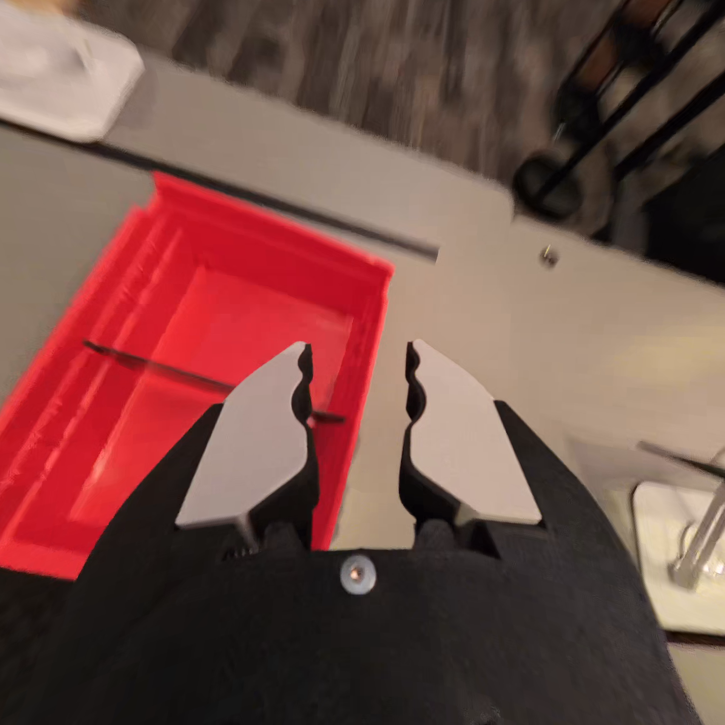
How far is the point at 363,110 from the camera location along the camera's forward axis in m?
1.49

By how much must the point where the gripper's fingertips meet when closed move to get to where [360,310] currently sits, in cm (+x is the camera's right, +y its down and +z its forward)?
(-0.2, -5.2, 20.0)

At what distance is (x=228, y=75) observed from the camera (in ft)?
4.43

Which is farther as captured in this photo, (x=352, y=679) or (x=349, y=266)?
(x=349, y=266)

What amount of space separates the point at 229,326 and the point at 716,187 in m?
1.09

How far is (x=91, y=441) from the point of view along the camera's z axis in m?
0.25

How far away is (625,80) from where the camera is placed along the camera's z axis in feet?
7.20

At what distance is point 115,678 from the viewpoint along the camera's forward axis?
4.0cm

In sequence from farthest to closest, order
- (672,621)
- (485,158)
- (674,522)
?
(485,158) → (674,522) → (672,621)

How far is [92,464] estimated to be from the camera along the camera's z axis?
10.31 inches

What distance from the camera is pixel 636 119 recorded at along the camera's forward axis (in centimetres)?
209.3

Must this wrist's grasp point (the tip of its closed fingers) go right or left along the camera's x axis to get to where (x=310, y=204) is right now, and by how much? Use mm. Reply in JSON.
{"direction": "left", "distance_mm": 67}

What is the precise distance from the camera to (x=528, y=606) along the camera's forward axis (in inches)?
1.83

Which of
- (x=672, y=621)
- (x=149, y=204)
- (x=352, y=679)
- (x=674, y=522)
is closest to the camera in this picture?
(x=352, y=679)

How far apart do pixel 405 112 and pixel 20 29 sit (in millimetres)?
1619

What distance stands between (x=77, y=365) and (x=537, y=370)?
20.53 inches

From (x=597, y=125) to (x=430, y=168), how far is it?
2074 millimetres

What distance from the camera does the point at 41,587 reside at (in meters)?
0.23

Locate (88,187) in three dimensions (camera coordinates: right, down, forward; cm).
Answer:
(-30.1, -19.2, 33.4)

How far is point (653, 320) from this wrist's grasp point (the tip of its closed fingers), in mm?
667

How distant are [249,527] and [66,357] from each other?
0.764 ft

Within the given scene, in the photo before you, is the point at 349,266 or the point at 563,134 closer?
the point at 349,266

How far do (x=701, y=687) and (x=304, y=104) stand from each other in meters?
2.02

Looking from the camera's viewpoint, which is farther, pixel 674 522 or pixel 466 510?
pixel 674 522

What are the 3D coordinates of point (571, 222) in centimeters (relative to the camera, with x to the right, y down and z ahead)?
(111.7, -74.8, 162.2)

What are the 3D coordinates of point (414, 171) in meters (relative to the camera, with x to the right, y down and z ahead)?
(0.080, -0.291, 0.462)

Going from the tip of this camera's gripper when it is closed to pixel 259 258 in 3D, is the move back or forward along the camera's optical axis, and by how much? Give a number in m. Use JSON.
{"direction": "forward", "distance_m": 0.161}
